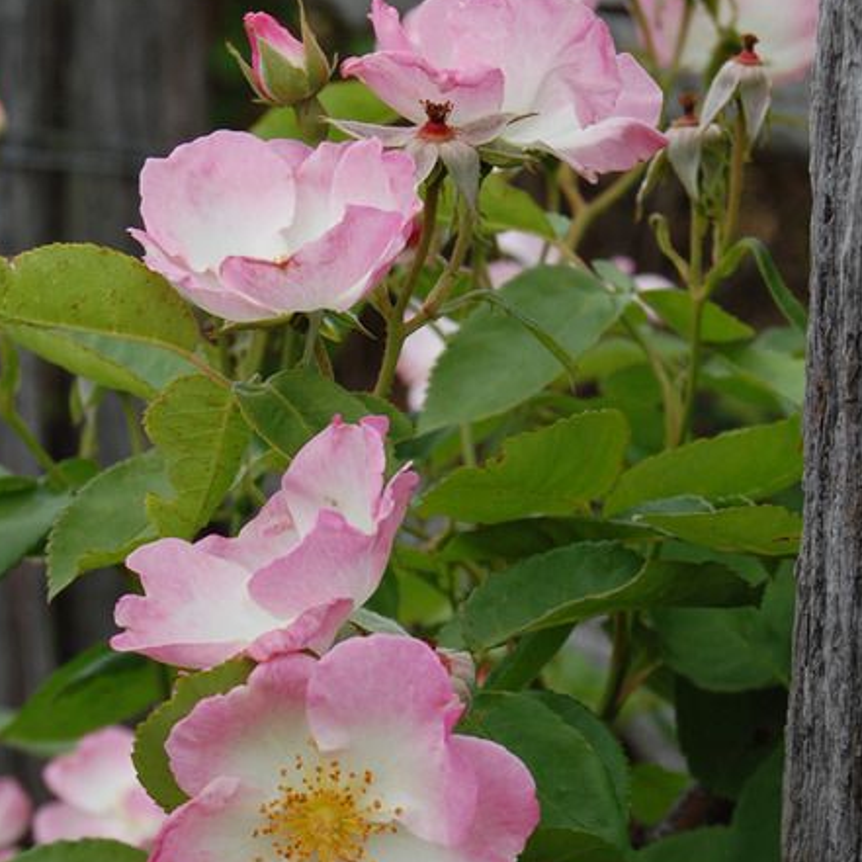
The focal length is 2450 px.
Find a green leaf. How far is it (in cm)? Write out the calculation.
Location: (593, 589)
Edge pixels: (468, 604), (745, 581)
Size in pixels = √((745 − 468)² + (604 − 581)²) = 278 px
True size ≈ 5.7 cm
Depth = focal length × true size ÷ size in pixels = 2450 × 5.7 ÷ 278 = 50.2 cm
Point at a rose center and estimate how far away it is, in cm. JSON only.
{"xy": [323, 821], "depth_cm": 45.5}
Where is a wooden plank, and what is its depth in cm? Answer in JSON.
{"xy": [6, 42], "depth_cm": 129.7}
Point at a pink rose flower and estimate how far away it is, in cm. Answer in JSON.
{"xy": [337, 825], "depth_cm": 45.7}
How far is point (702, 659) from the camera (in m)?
0.56
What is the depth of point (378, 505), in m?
0.45
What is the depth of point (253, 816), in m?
0.46
